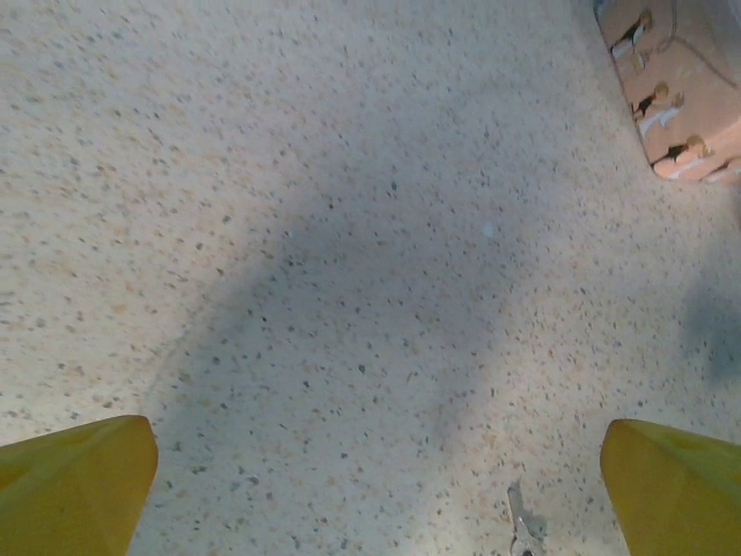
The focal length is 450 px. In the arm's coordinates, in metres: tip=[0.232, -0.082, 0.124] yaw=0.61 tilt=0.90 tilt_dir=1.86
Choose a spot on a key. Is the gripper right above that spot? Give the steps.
Key: pixel (520, 529)
Going straight down, the gripper lands at: (279, 446)
Error right in the picture ~ 0.120 m
Error up in the picture ~ -0.038 m
Picture right, in the arm's axes = (cos(yaw), sin(yaw)) = (cos(0.61), sin(0.61)) = (0.820, 0.573)
Picture up, in the arm's axes = (-sin(yaw), cos(yaw)) = (-0.573, 0.820)
Move = error right * picture right + error up * picture up = 0.120 * (0.820, 0.573) + (-0.038) * (-0.573, 0.820) = (0.120, 0.038) m
Target = tip + move = (0.232, -0.082) + (0.120, 0.038) = (0.352, -0.044) m
Length of the move = sqrt(0.120**2 + 0.038**2) = 0.126 m
Lined up (within 0.02 m)? 0.126 >= 0.02, so no
